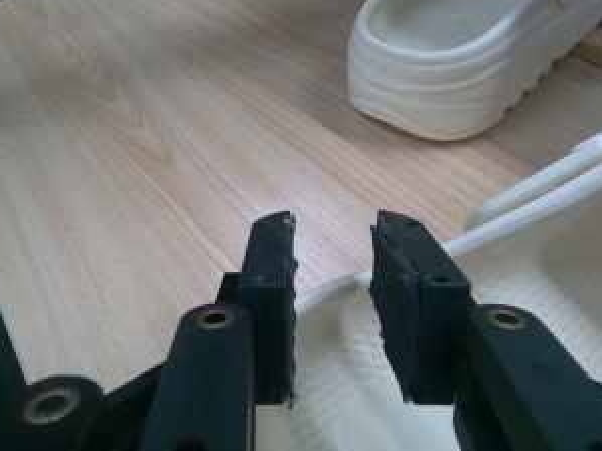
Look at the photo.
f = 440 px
the point at [19, 119] z distance from camera: 10.7 in
camera-to-point at [274, 103] distance: 10.2 in
distance from camera to the point at [188, 41]: 12.3 in
measured depth of the point at [369, 385]: 5.8 in
the point at [121, 240] distance to camera: 8.0 in
